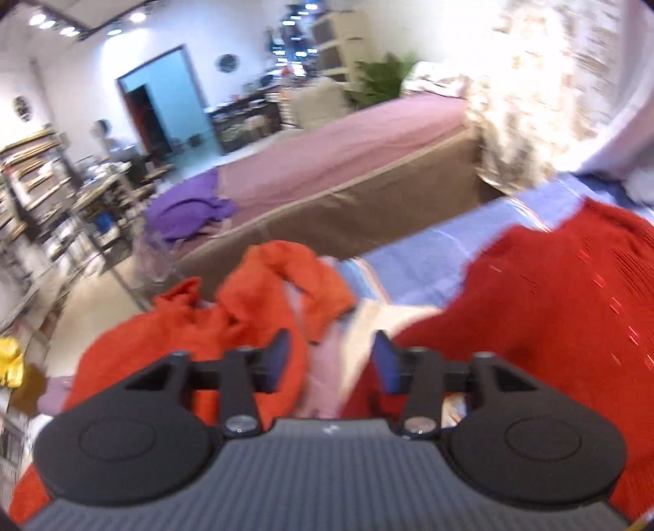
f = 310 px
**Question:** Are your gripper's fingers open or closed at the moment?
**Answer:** Open, with a gap between them.

**Question:** From the camera, how far is the pink cover at pixel x=347, y=135?
**Answer:** Roughly 1.088 meters

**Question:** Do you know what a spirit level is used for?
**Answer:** It is used to check whether a surface is perfectly horizontal or vertical.

**Question:** Can you estimate how far the pale pink cloth at pixel x=323, y=388 is from the pink cover at pixel x=347, y=135?
**Answer:** Roughly 0.993 meters

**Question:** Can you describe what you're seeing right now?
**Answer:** I see a room with a bed or couch under a pink cover, a blue sheet, and orange and red garments lying close to my gripper, with cluttered shelves and a doorway in the background.

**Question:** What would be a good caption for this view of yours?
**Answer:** A gripper reaches toward red and orange clothes in a cluttered room.

**Question:** How far off is the crumpled orange garment at pixel x=245, y=310 from whoever took this picture?
**Answer:** Roughly 0.394 meters

**Question:** What depth does the camera see the pale pink cloth at pixel x=323, y=388 at?
**Answer:** Roughly 0.319 meters

